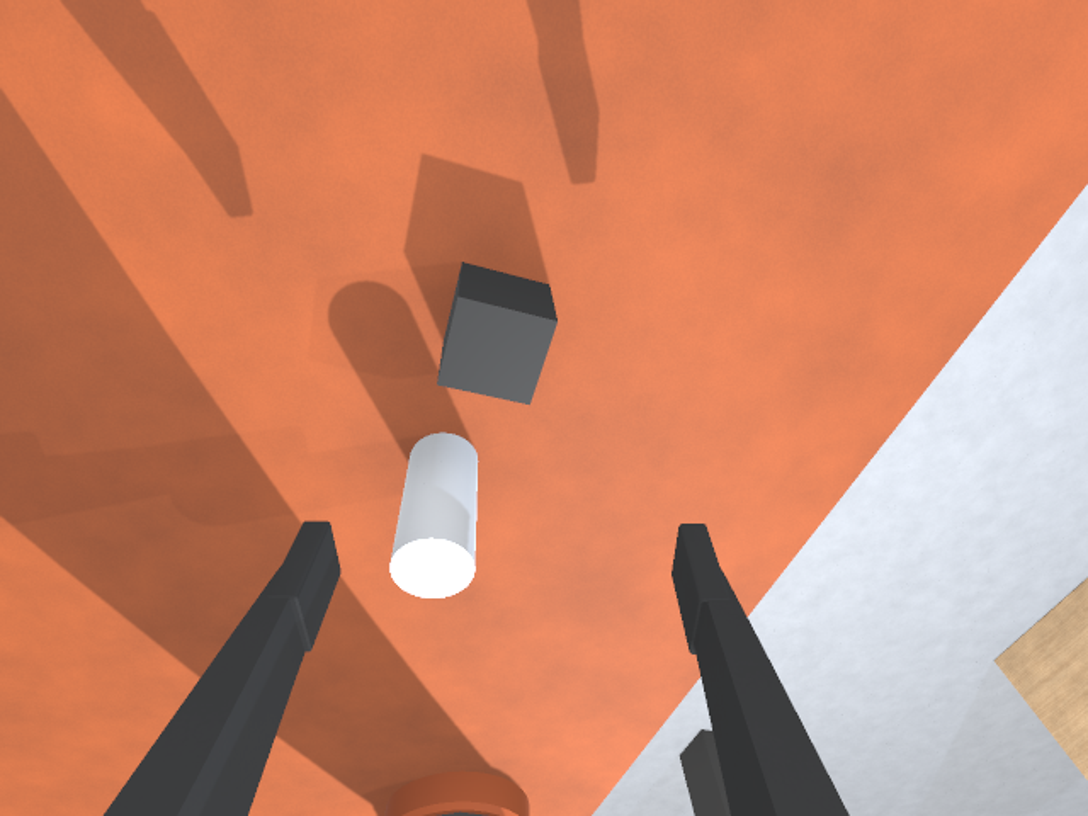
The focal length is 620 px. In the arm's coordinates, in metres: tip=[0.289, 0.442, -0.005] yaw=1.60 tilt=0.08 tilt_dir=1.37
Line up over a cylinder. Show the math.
Cylinder: at (437, 519)
Going straight down, the gripper lands at: (501, 402)
Gap right in the picture ≈ -0.021 m
Gap up in the picture ≈ -0.013 m
Picture right, in the arm's axes = (cos(yaw), sin(yaw)) = (cos(1.60), sin(1.60)) = (-0.029, 1.000)
Picture up, in the arm's axes = (-sin(yaw), cos(yaw)) = (-1.000, -0.029)
Move = gap right × picture right + gap up × picture up = -0.021 × (-0.029, 1.000) + (-0.013) × (-1.000, -0.029) = (0.014, -0.021) m
Target = tip + move = (0.289, 0.442) + (0.014, -0.021) = (0.303, 0.421) m
Length of the move = √(0.014² + (-0.021)²) = 0.025 m
Lined up already (within 0.02 m)? 0.025 ≥ 0.02, so no
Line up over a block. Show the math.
Block: at (497, 334)
Going straight down, the gripper lands at: (501, 402)
Gap right in the picture ≈ 0.000 m
Gap up in the picture ≈ 0.043 m
Picture right, in the arm's axes = (cos(yaw), sin(yaw)) = (cos(1.60), sin(1.60)) = (-0.029, 1.000)
Picture up, in the arm's axes = (-sin(yaw), cos(yaw)) = (-1.000, -0.029)
Move = gap right × picture right + gap up × picture up = 0.000 × (-0.029, 1.000) + 0.043 × (-1.000, -0.029) = (-0.043, -0.001) m
Target = tip + move = (0.289, 0.442) + (-0.043, -0.001) = (0.246, 0.441) m
Length of the move = √((-0.043)² + (-0.001)²) = 0.043 m
Lined up already (within 0.02 m)? 0.043 ≥ 0.02, so no
